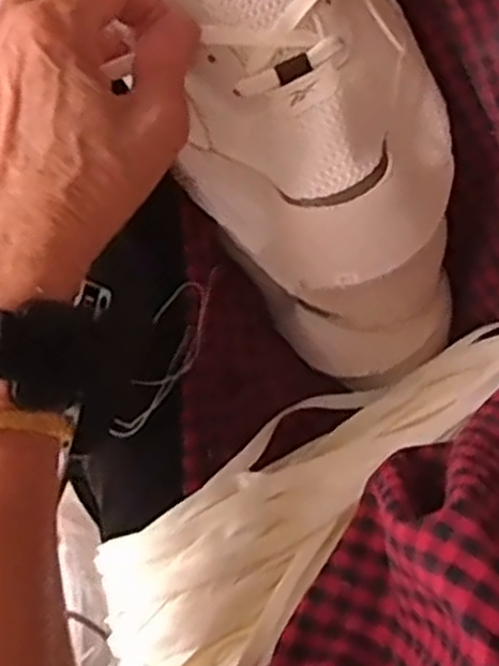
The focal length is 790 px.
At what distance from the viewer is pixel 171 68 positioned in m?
0.310

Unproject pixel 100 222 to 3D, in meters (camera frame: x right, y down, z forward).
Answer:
(-0.054, -0.041, 0.290)

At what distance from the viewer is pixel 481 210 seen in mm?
371

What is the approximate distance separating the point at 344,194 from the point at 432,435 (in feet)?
0.353

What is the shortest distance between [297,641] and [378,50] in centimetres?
24.6

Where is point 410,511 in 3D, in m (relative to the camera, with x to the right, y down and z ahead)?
(0.056, 0.060, 0.276)

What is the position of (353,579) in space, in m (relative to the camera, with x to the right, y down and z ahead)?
(0.041, 0.092, 0.308)

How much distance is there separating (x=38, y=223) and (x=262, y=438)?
0.150 metres

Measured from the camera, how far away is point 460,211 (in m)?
0.375

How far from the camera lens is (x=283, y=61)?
1.088 ft

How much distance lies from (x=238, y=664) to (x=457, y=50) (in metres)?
0.290

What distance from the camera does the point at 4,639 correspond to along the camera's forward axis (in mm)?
261

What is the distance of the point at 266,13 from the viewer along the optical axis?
330mm

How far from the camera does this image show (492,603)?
228 millimetres

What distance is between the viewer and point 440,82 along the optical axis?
1.215ft

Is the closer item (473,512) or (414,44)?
(473,512)

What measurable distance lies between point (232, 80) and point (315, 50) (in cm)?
3.9

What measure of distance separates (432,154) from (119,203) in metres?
0.146

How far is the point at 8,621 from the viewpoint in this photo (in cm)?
26.3

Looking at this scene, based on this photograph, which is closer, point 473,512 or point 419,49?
point 473,512
